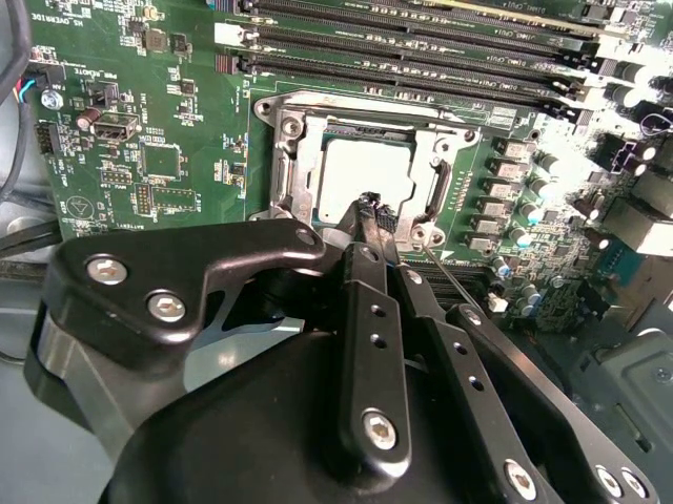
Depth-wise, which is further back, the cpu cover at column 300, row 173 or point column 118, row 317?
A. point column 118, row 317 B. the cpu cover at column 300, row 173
B
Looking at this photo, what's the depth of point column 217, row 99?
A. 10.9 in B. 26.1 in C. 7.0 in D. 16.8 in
C
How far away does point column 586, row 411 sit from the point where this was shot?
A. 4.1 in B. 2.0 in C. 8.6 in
C
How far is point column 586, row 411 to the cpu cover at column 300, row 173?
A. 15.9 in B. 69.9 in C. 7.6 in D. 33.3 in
C
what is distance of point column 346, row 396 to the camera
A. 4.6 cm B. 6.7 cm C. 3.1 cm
B
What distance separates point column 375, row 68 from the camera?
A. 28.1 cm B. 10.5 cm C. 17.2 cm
C
